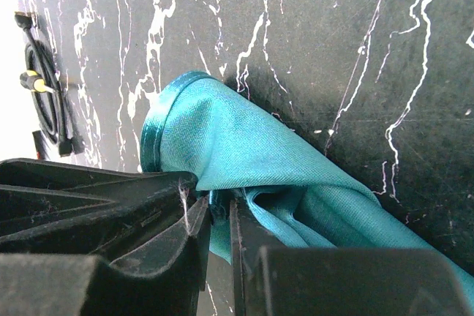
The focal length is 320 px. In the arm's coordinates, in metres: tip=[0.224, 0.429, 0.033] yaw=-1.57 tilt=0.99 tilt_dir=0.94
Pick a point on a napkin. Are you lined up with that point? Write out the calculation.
Napkin: pixel (254, 141)
Where the gripper would land if it went straight down: (242, 194)
Offset right in the picture ≈ 0.024 m
Offset up in the picture ≈ 0.035 m
Picture right, in the arm's axes = (cos(yaw), sin(yaw)) = (cos(-1.57), sin(-1.57)) = (0.001, -1.000)
Picture up, in the arm's axes = (-sin(yaw), cos(yaw)) = (1.000, 0.001)
Move = offset right × picture right + offset up × picture up = 0.024 × (0.001, -1.000) + 0.035 × (1.000, 0.001) = (0.035, -0.024) m
Goal = tip + move = (0.224, 0.429) + (0.035, -0.024) = (0.259, 0.405) m
Length of the move = √(0.035² + (-0.024)²) = 0.042 m
Lined up (within 0.02 m)? 0.042 ≥ 0.02, so no
